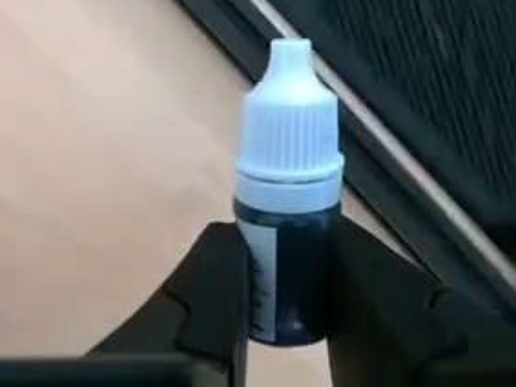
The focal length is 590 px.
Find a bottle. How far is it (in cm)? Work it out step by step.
Position in the image: (287, 205)
Edge pixels: (276, 343), (300, 40)
Size in pixels = sqrt((300 - 276)**2 + (343 - 40)**2) = 304 px
True size ~ 4.7 cm
Distance = focal length * true size / size in pixels = 590 * 4.7 / 304 = 9.1 cm
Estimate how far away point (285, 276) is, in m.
0.088
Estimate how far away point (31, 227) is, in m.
0.238
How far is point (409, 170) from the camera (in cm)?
26.4
